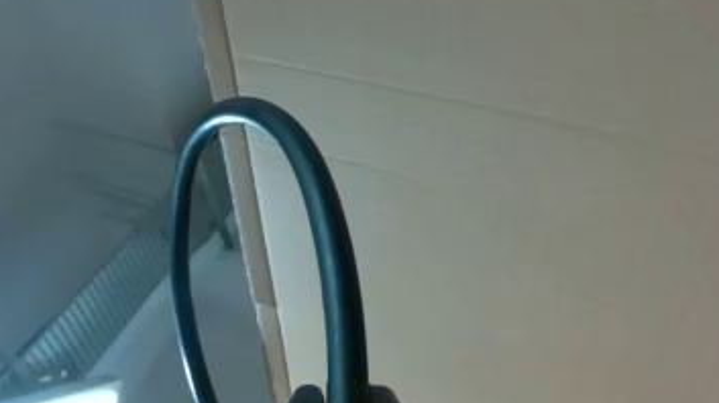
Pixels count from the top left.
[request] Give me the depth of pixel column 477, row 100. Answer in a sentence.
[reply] I'd estimate 540 millimetres.
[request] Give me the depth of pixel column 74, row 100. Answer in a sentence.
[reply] I'd estimate 2372 millimetres.
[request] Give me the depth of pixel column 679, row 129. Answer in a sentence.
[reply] I'd estimate 481 millimetres.
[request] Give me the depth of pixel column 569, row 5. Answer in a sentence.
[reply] I'd estimate 460 millimetres.
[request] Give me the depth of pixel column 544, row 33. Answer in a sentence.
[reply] I'd estimate 480 millimetres.
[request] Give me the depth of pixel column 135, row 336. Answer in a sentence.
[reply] I'd estimate 2415 millimetres.
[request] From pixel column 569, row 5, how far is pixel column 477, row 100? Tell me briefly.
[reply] Just about 110 millimetres.
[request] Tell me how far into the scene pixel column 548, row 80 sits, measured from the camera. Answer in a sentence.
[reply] Pixel column 548, row 80 sits about 501 millimetres away.
